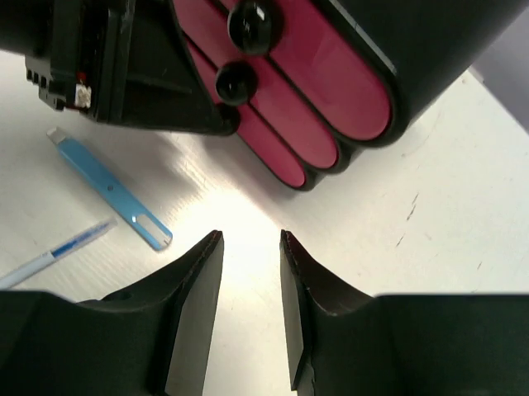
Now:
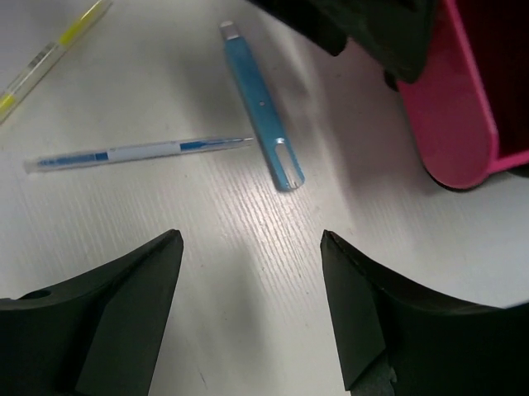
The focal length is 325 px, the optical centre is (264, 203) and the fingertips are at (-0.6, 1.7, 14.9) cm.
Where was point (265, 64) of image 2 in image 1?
[100, 150]
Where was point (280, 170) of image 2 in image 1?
[149, 235]
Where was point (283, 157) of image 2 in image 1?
[147, 224]
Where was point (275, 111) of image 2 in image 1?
[126, 190]
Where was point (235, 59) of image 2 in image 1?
[71, 159]
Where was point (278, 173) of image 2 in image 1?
[148, 238]
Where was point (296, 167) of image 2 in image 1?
[161, 227]
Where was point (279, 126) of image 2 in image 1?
[135, 201]
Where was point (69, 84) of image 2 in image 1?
out of view
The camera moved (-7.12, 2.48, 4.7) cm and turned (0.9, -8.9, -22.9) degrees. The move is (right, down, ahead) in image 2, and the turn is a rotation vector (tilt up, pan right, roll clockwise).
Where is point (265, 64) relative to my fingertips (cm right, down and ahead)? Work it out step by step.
In image 1: (100, 150)
Lens distortion: small
Corrected for the turn = (100, 150) rotated by (-0.9, 8.9, 22.9) degrees = (188, 111)
Shift in x = 188 - 265 = -77 px
Pixels from centre = 188 - 264 = -76 px
Depth = (focal length × move right - pixels from centre × move ahead) / shift = (325 × (-7.12) - (-76) × 4.7) / (-77) = (-2314 - (-357.2)) / (-77) = -1956.8 / (-77) = 25.4 cm
Right of the camera = (x - centre x) × depth / focal length = (265 - 264) × 25.4 / 325 = 0.1 cm
Down from the camera = (y - centre y) × depth / focal length = (64 - 203) × 25.4 / 325 = -10.9 cm
Offset = (right, down, depth) - fingertips = (0.1, -10.9, 25.4) - (-0.6, 1.7, 14.9) = (0.7, -12.6, 10.5) cm
Would the fingertips close on that exact spot? no
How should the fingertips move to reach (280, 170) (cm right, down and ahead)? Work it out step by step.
In image 1: (149, 235)
Lens distortion: small
Corrected for the turn = (149, 235) rotated by (-0.9, 8.9, 22.9) degrees = (198, 203)
Shift in x = 198 - 280 = -82 px
Pixels from centre = 198 - 264 = -66 px
Depth = (focal length × move right - pixels from centre × move ahead) / shift = (325 × (-7.12) - (-66) × 4.7) / (-82) = (-2314 - (-310.2)) / (-82) = -2003.8 / (-82) = 24.4 cm
Right of the camera = (x - centre x) × depth / focal length = (280 - 264) × 24.4 / 325 = 1.2 cm
Down from the camera = (y - centre y) × depth / focal length = (170 - 203) × 24.4 / 325 = -2.5 cm
Offset = (right, down, depth) - fingertips = (1.2, -2.5, 24.4) - (-0.6, 1.7, 14.9) = (1.8, -4.2, 9.5) cm
Would the fingertips close on that exact spot? no
